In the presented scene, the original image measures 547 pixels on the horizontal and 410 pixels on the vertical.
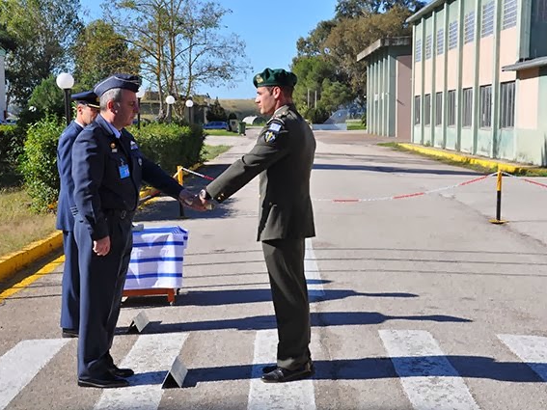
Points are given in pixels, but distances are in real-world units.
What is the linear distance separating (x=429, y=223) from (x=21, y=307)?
7348 mm

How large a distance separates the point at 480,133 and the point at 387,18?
48924 mm

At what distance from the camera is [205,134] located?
94.4 feet

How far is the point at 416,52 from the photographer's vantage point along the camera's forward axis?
44.0 meters

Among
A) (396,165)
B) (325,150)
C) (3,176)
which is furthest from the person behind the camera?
(325,150)

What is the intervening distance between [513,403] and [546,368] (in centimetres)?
81

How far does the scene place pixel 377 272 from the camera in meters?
8.61

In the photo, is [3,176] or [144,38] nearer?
[3,176]

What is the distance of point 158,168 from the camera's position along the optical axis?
552 centimetres

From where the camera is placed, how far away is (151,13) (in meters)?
29.5

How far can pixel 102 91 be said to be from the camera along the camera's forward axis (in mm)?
4943

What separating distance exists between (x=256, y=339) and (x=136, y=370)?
1.11 meters

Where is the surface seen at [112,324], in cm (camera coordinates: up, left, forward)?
(-81, 110, 509)

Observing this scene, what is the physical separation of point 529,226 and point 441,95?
26.9m

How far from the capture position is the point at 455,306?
23.2 ft

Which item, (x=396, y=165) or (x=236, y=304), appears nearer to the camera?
(x=236, y=304)

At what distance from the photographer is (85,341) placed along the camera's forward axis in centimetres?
488

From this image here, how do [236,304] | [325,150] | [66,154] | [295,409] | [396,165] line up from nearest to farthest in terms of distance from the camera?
1. [295,409]
2. [66,154]
3. [236,304]
4. [396,165]
5. [325,150]

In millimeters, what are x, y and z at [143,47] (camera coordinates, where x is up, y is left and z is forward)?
(6295, 5214, 29908)

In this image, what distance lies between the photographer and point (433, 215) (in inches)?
528

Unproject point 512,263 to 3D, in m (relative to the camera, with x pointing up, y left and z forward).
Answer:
(-0.72, -2.93, 9.19)

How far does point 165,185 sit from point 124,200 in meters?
0.59

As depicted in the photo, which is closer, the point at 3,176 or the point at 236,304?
the point at 236,304
